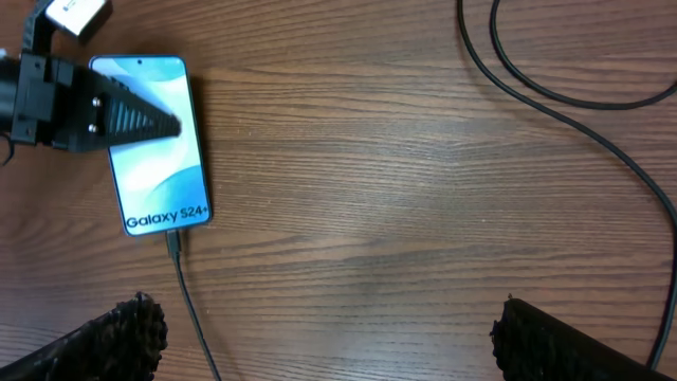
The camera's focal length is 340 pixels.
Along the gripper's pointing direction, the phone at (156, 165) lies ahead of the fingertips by 22.4 centimeters.
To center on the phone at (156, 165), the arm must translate left.
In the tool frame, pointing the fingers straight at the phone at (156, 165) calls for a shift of 16.8 centimeters left and 4.1 centimeters down.
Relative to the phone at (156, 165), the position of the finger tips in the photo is lower.
